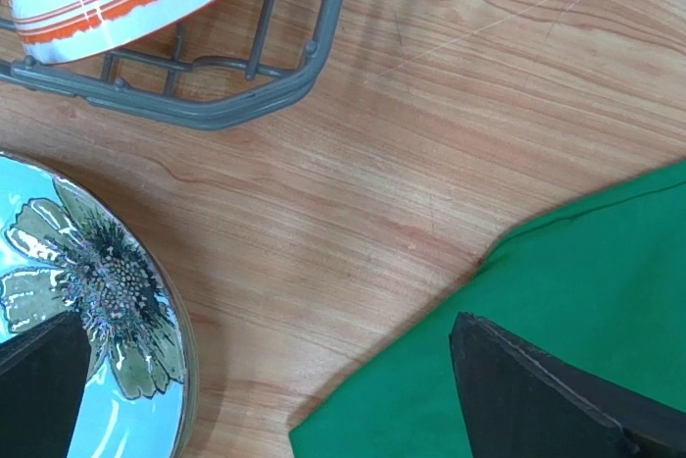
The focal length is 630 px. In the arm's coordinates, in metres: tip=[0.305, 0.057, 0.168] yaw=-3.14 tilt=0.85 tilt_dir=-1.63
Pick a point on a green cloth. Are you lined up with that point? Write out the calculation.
Green cloth: pixel (659, 283)
Where the gripper would land, going straight down: (251, 280)
Gap right in the image ≈ 0.191 m
Gap up in the image ≈ -0.003 m
Image right, in the arm's axes = (cos(yaw), sin(yaw)) = (cos(-3.14), sin(-3.14)) = (-1.000, -0.002)
Image up, in the arm's axes = (-sin(yaw), cos(yaw)) = (0.002, -1.000)
Move = gap right * image right + gap up * image up = 0.191 * (-1.000, -0.002) + (-0.003) * (0.002, -1.000) = (-0.191, 0.003) m
Target = tip + move = (0.305, 0.057) + (-0.191, 0.003) = (0.114, 0.060) m
Distance to move = sqrt((-0.191)^2 + 0.003^2) = 0.191 m
Lined up (within 0.02 m)? 0.191 >= 0.02, so no
